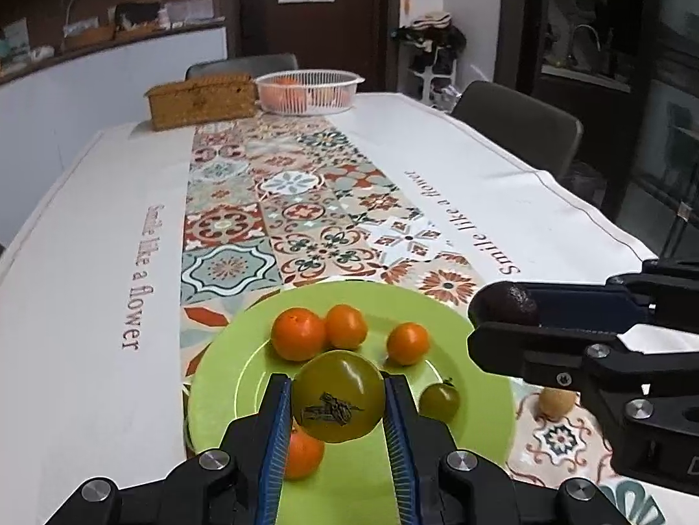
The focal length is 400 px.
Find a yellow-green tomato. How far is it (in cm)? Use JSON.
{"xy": [340, 389], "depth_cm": 11.0}
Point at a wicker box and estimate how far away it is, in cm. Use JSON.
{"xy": [217, 97], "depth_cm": 82.2}
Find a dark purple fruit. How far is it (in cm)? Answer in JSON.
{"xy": [505, 302], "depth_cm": 13.1}
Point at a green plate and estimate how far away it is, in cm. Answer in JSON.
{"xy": [343, 507], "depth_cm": 19.9}
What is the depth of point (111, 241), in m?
0.443
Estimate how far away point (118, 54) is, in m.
1.369
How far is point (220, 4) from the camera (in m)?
1.574
